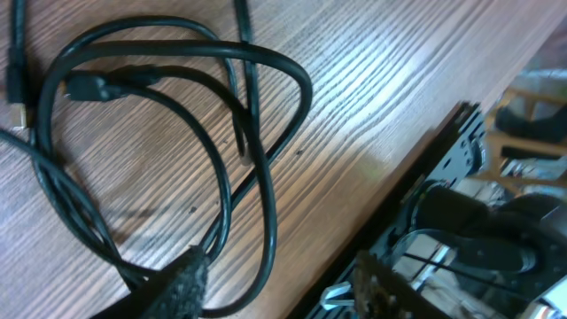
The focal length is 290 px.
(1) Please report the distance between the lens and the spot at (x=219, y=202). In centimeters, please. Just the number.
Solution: 23.8
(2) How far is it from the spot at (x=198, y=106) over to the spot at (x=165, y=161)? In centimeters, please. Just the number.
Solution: 4.6
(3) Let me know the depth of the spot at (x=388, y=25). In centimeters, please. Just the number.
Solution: 27.2
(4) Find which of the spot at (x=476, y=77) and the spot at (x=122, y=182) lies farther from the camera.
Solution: spot at (x=476, y=77)
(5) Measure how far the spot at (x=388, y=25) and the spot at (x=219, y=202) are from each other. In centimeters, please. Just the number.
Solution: 22.7
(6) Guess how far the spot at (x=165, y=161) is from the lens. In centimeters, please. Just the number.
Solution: 20.6
